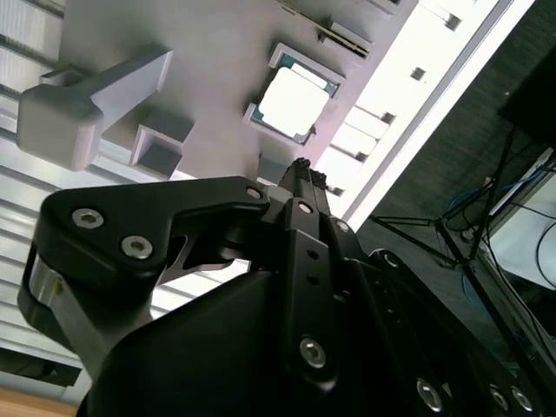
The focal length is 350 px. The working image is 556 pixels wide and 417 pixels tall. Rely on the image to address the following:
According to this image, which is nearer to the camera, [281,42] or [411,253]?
[281,42]

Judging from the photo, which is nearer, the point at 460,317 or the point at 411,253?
the point at 411,253

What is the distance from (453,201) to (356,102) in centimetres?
120.2

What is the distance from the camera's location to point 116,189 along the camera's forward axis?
86 millimetres

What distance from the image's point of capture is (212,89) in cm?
26.9

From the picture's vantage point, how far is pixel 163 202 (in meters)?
0.090

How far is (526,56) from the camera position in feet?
3.353

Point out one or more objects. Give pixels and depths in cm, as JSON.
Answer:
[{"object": "fixture", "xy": [218, 52], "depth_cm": 25.4}]

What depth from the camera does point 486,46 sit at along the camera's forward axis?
0.833 feet

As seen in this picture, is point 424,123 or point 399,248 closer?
point 424,123

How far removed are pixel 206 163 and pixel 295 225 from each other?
0.703 feet

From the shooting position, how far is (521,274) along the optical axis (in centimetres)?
133.7

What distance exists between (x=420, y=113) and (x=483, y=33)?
0.069m

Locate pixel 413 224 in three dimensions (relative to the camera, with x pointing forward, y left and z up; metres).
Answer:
(1.250, -0.499, -0.064)

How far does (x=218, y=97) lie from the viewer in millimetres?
272

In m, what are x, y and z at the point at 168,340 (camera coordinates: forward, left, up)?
(0.060, 0.019, -0.023)

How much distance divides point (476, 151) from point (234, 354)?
4.451 ft

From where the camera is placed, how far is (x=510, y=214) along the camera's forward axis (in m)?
1.178
